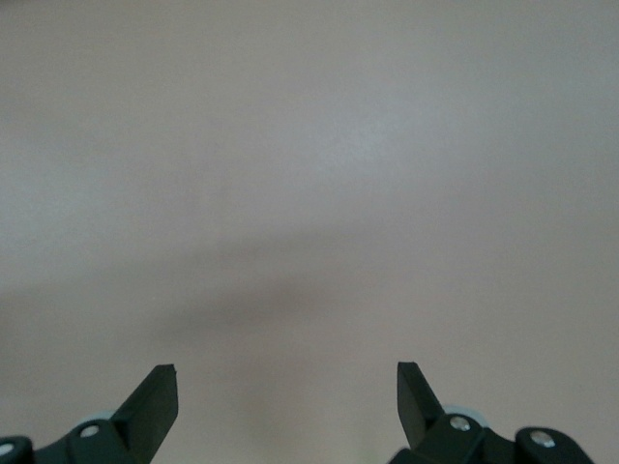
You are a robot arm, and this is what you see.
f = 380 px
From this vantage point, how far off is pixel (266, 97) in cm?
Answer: The depth is 57.9 cm.
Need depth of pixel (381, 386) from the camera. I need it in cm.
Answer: Its depth is about 64.0 cm.
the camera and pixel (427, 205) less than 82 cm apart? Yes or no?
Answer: yes
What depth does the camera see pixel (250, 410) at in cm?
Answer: The depth is 65.1 cm.
